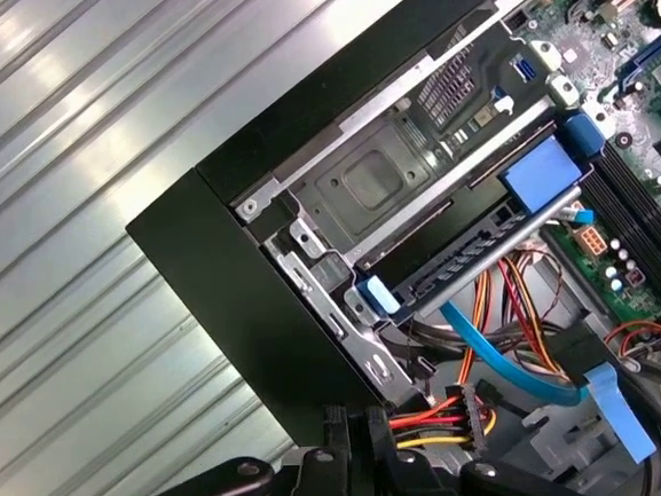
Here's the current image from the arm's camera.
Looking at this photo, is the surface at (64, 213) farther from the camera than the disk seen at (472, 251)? yep
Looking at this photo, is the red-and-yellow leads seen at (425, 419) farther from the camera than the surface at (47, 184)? nope
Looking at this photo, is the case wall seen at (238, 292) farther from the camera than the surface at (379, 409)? yep
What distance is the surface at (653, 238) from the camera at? about 31.8cm
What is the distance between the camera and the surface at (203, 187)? about 16.9cm
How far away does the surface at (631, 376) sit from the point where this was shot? about 26.6cm
